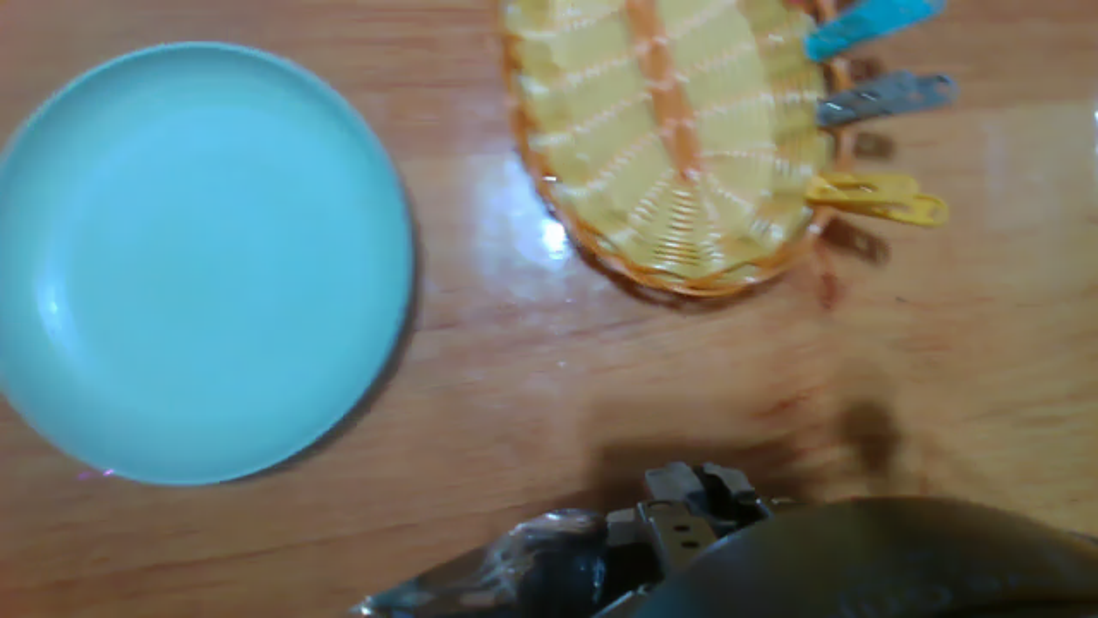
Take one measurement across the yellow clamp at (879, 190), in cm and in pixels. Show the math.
True size ≈ 1.7 cm
Edge pixels: (875, 215), (882, 173)
Apparent size = √((882 - 875)² + (215 - 173)²) = 43 px
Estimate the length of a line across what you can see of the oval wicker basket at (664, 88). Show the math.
True size ≈ 14.4 cm
Edge pixels: (520, 148), (851, 148)
Apparent size = 851 - 520 = 331 px
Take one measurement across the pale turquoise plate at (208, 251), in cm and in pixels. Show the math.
True size ≈ 18.7 cm
Edge pixels: (206, 43), (206, 483)
Apparent size = 483 - 43 = 440 px
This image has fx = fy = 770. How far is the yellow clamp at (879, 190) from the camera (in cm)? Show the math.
Depth = focal length · true size / apparent size = 770 · 1.7 / 43 = 30.4 cm
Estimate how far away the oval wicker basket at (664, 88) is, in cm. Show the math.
Depth = focal length · true size / apparent size = 770 · 14.4 / 331 = 33.5 cm
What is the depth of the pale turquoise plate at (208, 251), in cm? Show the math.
Depth = focal length · true size / apparent size = 770 · 18.7 / 440 = 32.7 cm
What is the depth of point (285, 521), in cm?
35.2
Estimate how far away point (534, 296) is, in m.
0.35
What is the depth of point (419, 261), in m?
0.35
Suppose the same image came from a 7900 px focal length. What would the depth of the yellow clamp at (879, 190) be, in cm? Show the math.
Depth = focal length · true size / apparent size = 7900 · 1.7 / 43 = 312.3 cm
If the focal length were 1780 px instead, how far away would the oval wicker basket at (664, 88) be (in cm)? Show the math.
Depth = focal length · true size / apparent size = 1780 · 14.4 / 331 = 77.4 cm
